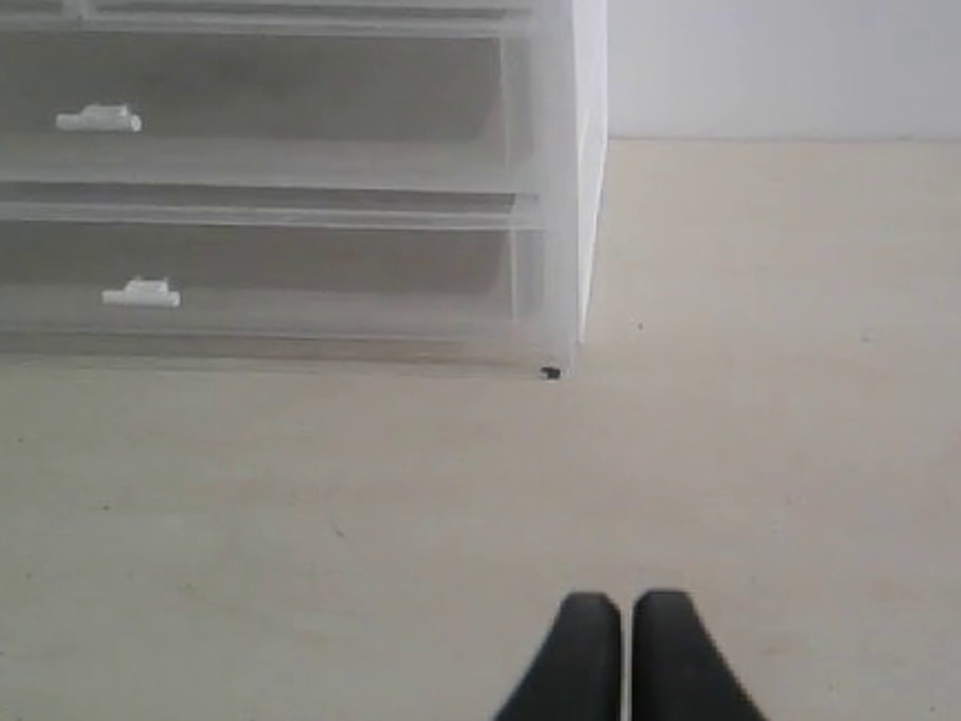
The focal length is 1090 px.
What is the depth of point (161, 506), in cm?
38.7
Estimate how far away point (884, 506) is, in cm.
37.7
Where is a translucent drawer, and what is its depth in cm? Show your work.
Pixel: (78, 107)
Endpoints: (231, 182), (233, 36)
Span in pixels = √((233 − 231)² + (182 − 36)²) = 146 px
True span ≈ 5.5 cm
Depth = focal length × true span / span in pixels = 1090 × 5.5 / 146 = 41.1 cm
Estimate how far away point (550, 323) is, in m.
0.441
